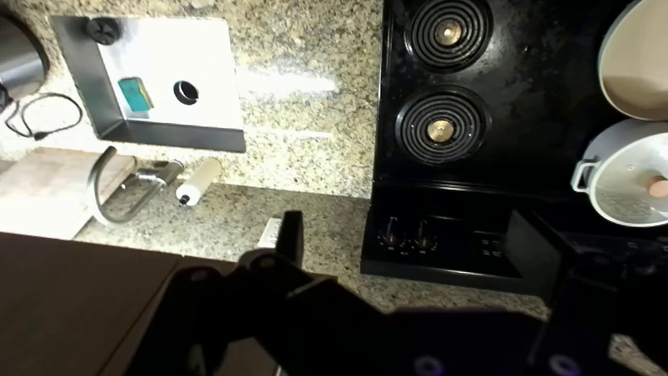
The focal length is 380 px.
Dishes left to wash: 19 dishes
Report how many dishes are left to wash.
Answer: 19 dishes
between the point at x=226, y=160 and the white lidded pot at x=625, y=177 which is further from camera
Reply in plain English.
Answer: Of the point at x=226, y=160 and the white lidded pot at x=625, y=177, the more distant from the viewpoint is the point at x=226, y=160.
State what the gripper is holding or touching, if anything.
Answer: The gripper does not appear to be holding anything.
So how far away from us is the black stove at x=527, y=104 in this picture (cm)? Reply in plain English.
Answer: In this image, the depth of the black stove at x=527, y=104 is roughly 90.7 cm.
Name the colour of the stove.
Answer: Black
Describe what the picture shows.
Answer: A kitchen counter with a speckled stone surface is seen from above, with a sink and faucet on the left and a coil-burner stove with cookware on the right.
